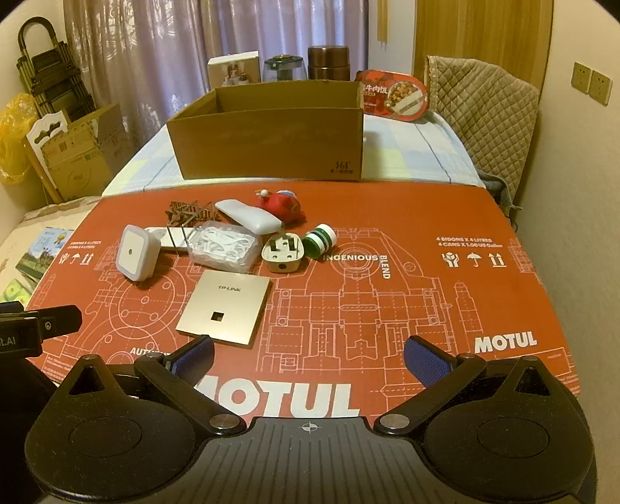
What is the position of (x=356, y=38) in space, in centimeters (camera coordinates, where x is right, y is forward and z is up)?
(24.9, 116.0, 121.2)

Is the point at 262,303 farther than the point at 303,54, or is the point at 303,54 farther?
the point at 303,54

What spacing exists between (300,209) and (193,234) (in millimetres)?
149

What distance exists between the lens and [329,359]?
263 millimetres

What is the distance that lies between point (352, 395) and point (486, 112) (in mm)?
871

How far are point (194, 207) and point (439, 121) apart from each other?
2.047 ft

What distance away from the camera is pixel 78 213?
96.6 centimetres

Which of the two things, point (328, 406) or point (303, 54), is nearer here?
point (328, 406)

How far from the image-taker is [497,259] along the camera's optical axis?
33.4 cm

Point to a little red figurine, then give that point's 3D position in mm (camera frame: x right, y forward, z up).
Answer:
[281,207], at (-36, 369, 77)

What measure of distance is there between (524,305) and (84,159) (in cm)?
153.5

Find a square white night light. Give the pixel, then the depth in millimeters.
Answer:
(136, 252), 317 millimeters

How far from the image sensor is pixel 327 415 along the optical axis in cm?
22.7

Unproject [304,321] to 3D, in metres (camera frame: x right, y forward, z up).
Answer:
(-0.005, 0.293, -0.055)

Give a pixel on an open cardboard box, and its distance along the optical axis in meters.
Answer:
(267,140), 0.424 meters

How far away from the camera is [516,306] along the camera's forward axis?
28.1 cm

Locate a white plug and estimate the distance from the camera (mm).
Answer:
(282, 255), 331 mm

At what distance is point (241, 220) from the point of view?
1.170 feet

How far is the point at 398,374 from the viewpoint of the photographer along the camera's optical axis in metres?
0.25

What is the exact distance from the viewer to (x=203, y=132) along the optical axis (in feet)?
1.38

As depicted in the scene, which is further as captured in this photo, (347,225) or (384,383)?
(347,225)

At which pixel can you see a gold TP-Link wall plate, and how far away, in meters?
(224, 306), 0.298 meters
